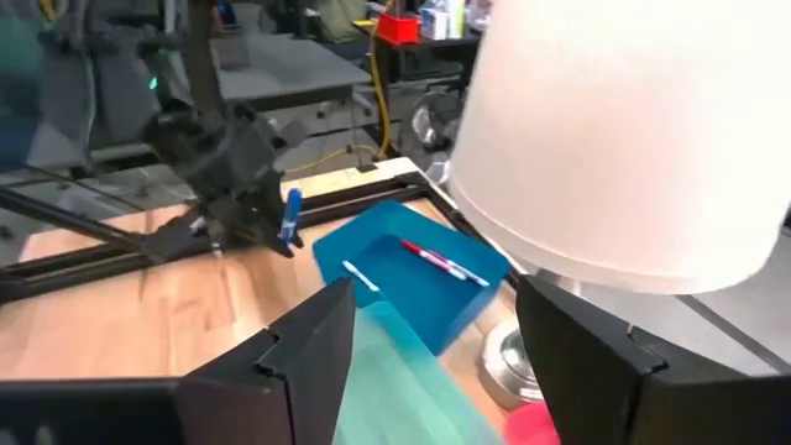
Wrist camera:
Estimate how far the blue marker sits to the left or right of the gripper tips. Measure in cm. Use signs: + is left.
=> 12.4
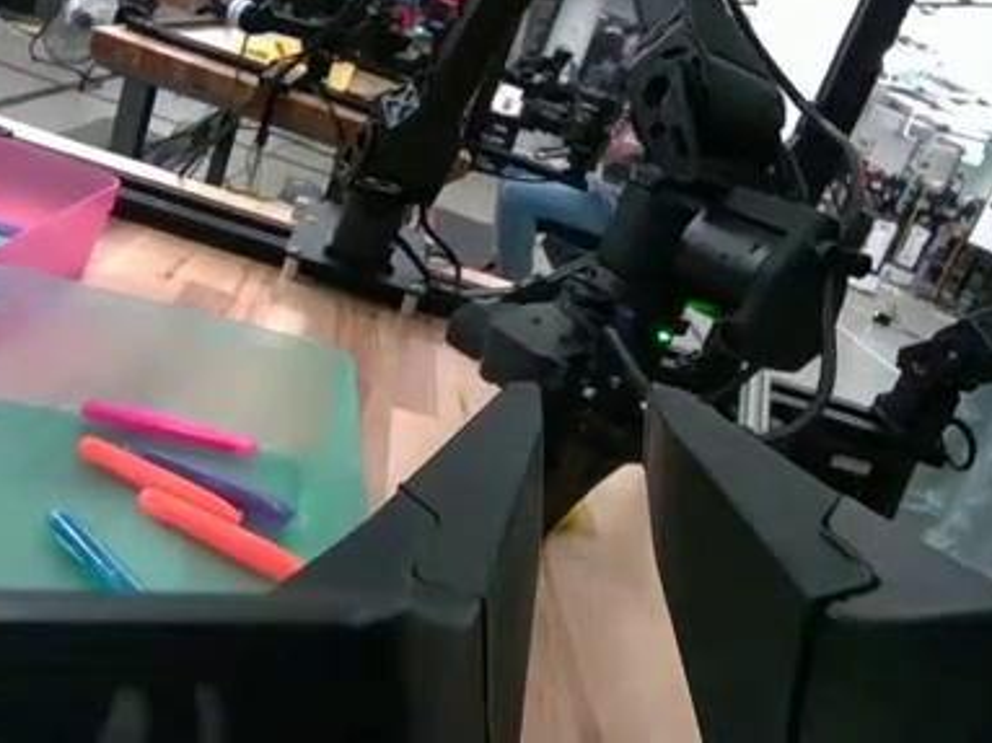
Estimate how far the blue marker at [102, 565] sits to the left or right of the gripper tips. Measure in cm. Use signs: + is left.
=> 17.3
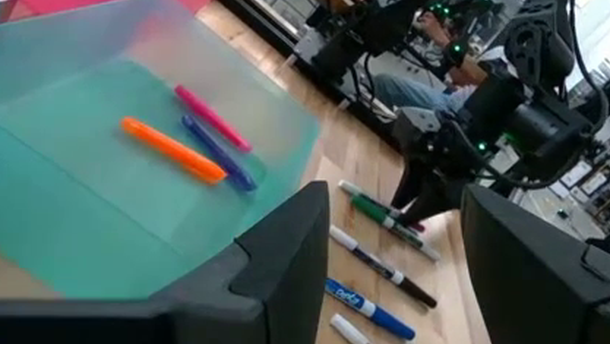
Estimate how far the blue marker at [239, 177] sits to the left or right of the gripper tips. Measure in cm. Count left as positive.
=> 11.5
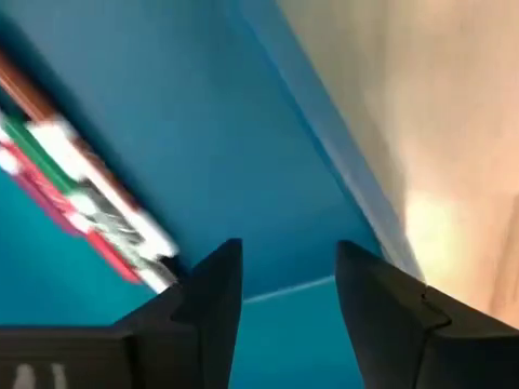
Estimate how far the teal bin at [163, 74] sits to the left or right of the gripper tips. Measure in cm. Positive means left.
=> 5.2
